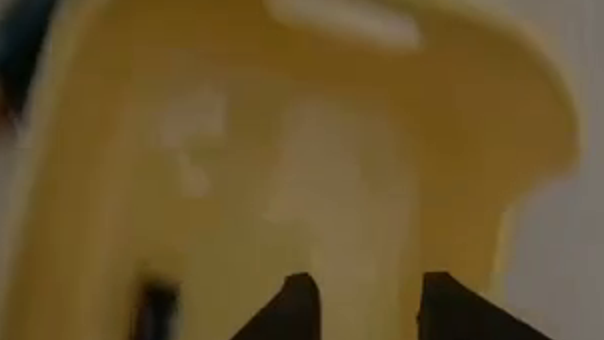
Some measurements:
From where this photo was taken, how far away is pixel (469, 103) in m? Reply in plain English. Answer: It's 0.156 m away.
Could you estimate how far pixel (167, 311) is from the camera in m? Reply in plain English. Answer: Roughly 0.164 m from the viewpoint.
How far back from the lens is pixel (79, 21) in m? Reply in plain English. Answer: I'd estimate 0.109 m.
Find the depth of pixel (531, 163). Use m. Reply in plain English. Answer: It's 0.150 m away.
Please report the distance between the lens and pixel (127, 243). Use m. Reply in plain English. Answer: Its depth is about 0.161 m.
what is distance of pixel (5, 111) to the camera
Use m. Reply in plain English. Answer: Its depth is about 0.151 m.
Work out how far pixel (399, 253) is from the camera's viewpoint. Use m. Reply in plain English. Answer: It's about 0.182 m away.
